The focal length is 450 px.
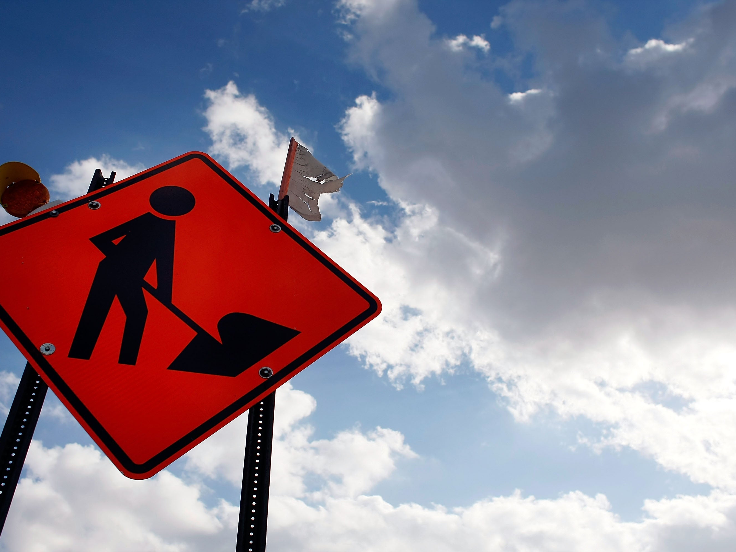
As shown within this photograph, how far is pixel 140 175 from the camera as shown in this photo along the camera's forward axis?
112 inches

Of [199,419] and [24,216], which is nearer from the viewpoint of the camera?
[199,419]

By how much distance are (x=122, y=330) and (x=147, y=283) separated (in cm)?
31

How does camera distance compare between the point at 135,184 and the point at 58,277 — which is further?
the point at 135,184

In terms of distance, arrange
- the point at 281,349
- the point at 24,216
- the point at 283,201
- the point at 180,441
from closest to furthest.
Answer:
1. the point at 180,441
2. the point at 281,349
3. the point at 24,216
4. the point at 283,201

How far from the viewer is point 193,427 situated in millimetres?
1907

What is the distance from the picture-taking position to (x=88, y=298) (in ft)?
7.06

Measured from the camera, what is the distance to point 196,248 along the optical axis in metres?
2.52

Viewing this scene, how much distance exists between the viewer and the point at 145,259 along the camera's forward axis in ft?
7.83

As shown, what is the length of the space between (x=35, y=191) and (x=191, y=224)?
1006 millimetres

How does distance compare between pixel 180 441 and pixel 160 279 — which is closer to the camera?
pixel 180 441

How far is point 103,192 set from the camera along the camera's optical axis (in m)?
2.66

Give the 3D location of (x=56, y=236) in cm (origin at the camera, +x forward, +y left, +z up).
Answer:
(235, 168, 21)

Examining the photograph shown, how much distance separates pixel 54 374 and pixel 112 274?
0.59 metres

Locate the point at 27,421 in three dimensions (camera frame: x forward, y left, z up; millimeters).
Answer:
(2257, 1759, -746)

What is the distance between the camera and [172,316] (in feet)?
7.20

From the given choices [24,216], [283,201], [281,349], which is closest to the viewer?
[281,349]

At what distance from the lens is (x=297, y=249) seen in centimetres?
271

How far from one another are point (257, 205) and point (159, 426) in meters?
1.49

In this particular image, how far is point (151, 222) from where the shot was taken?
2.60 meters

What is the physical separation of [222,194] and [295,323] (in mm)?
1077

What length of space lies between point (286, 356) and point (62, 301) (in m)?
1.10

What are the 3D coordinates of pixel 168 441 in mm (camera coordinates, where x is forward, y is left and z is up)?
(1859, 841, -690)
